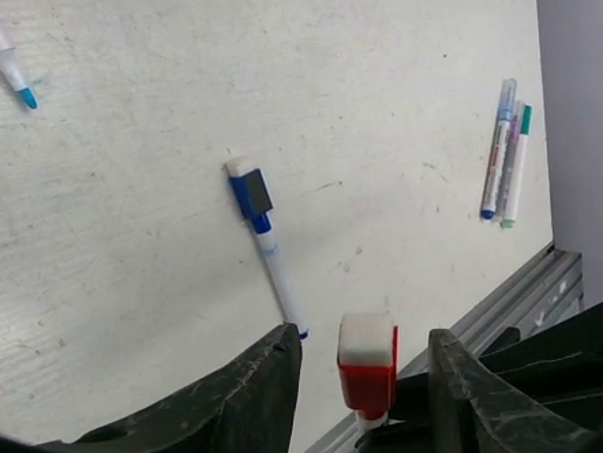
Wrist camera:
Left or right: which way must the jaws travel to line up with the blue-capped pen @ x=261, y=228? left
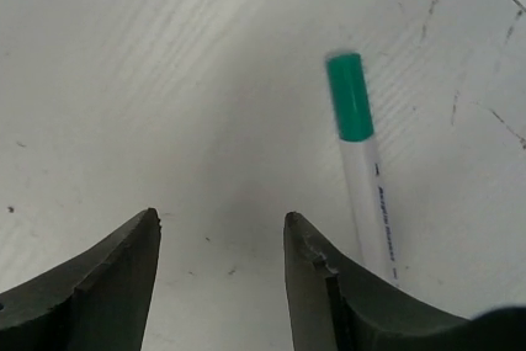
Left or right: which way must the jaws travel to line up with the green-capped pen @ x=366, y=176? right
